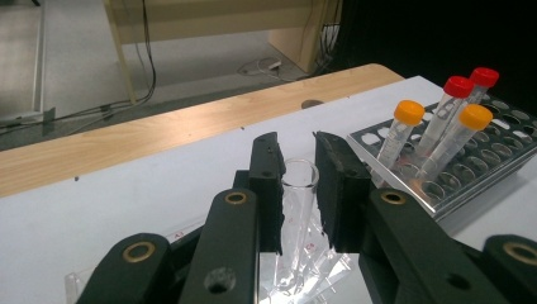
**Question:** Would tapping the perforated metal rack located at (500, 148) from the left move it closer to the middle of the image?
**Answer:** no

**Question:** To put the red cap located at (457, 86) dead centre, is aiming the camera a bit more to the left the correct fix?
**Answer:** no

